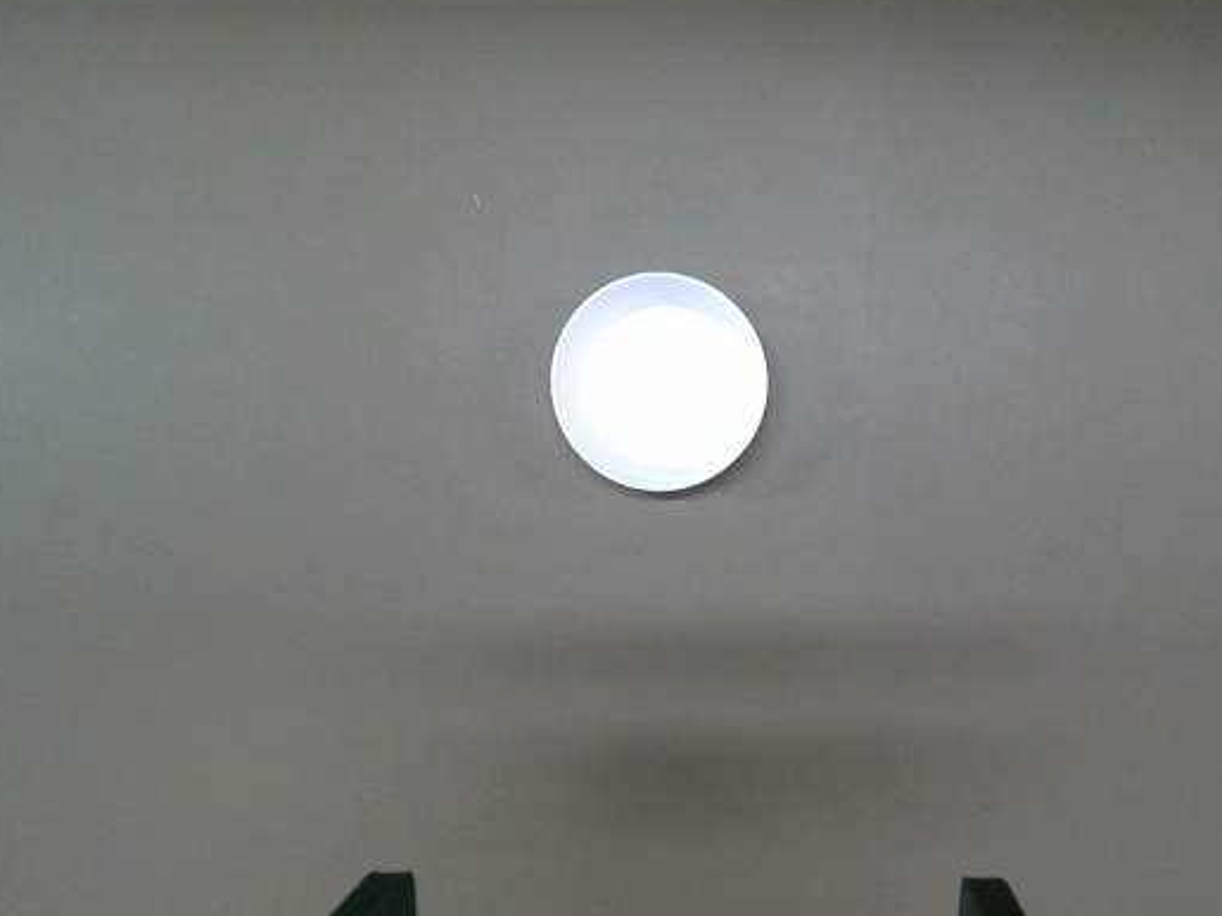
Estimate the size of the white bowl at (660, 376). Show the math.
Physical size ≈ 12.4 cm
Edges: (659, 274), (659, 490)
Size in pixels = 490 - 274 = 216 px
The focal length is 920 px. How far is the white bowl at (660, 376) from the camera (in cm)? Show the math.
Depth = focal length × physical size / size in pixels = 920 × 12.4 / 216 = 52.8 cm
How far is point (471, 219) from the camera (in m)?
0.540
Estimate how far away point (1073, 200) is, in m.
0.533
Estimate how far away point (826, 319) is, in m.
0.543
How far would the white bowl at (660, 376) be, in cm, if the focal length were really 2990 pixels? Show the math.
Depth = focal length × physical size / size in pixels = 2990 × 12.4 / 216 = 171.6 cm
